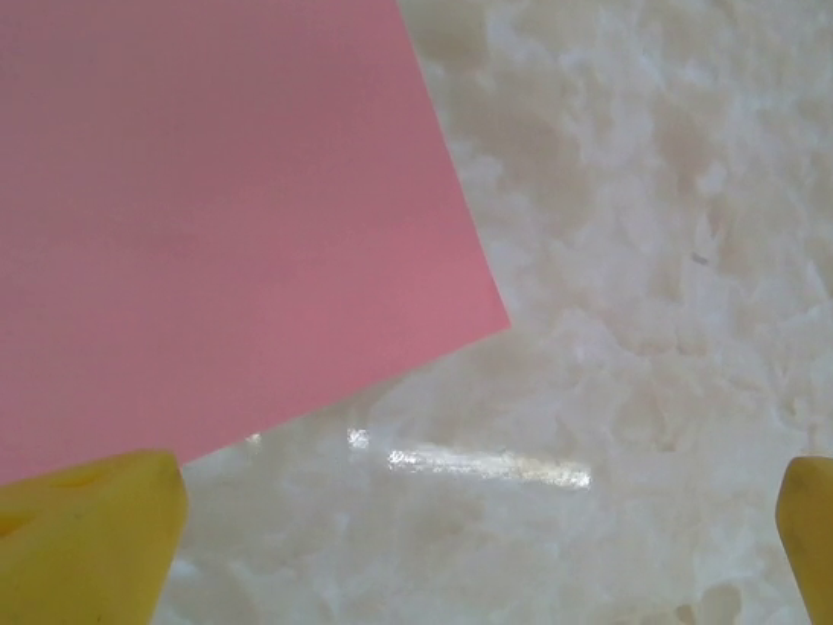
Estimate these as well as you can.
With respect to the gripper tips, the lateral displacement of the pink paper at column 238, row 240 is 8cm to the left.
